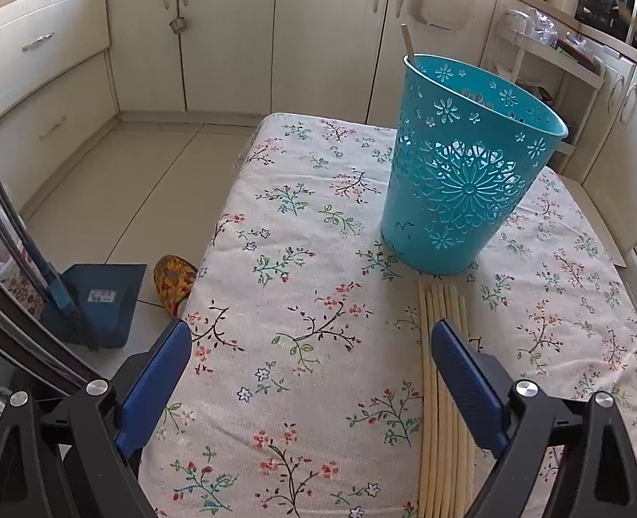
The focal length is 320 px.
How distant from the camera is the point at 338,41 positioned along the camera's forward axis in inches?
34.72

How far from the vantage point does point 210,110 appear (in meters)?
1.13

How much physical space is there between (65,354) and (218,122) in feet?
3.60

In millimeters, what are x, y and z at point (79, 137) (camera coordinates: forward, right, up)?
(930, -968, 470)

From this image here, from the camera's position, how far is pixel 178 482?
13.8cm

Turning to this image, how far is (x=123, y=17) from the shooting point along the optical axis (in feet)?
2.53

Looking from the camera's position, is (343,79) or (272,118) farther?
(343,79)

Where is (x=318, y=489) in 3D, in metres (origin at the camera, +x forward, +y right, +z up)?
(0.151, 0.001, -0.137)

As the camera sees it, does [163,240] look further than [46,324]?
Yes

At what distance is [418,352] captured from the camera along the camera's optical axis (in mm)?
221

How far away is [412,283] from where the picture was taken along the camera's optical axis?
10.30 inches

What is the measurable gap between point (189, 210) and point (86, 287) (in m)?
0.39

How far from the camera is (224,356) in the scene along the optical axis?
19.9 cm

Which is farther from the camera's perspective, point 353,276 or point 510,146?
point 353,276

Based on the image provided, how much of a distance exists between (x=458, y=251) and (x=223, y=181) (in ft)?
2.94

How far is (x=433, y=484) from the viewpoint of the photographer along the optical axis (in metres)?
0.15

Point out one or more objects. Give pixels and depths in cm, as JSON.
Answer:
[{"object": "patterned slipper", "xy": [173, 281], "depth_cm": 62.3}, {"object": "teal perforated basket", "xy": [467, 181], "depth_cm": 18.6}, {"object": "blue dustpan", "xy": [99, 302], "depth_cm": 62.9}, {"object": "shelf rack", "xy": [553, 55], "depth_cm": 56.5}]

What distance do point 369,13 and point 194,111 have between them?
794 millimetres
